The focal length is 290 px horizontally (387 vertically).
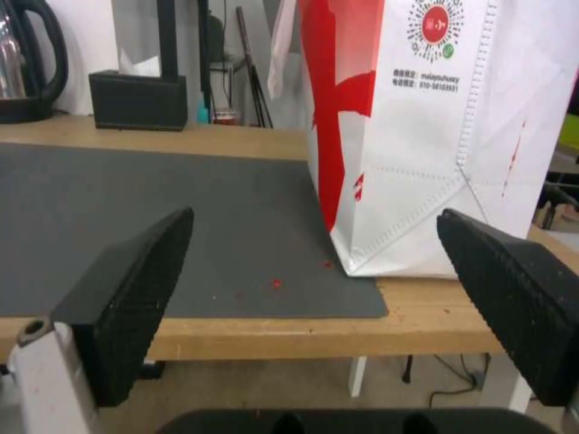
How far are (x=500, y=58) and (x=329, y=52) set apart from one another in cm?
15.3

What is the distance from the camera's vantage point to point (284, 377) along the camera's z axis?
1.19 m

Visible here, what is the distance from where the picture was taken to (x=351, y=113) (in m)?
0.29

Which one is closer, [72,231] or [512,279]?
[512,279]

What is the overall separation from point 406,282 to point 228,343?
0.651 ft

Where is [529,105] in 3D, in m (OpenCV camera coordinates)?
(0.215, -0.076, 0.262)

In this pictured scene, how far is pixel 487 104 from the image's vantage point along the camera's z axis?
0.855 feet

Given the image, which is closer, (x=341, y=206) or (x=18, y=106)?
(x=341, y=206)

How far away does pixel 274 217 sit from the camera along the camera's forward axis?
1.383 ft

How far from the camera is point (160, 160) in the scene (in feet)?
1.86

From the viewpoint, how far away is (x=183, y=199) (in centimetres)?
43.8

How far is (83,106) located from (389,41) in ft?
2.87

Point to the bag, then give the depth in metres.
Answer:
[423,132], 0.271 metres

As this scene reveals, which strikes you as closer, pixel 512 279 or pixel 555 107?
pixel 512 279

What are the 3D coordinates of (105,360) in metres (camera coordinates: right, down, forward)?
(-0.044, 0.025, 0.069)

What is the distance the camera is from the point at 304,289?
30.2 cm

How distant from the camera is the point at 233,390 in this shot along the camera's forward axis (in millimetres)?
1118

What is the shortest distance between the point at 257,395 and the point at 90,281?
1.16 metres
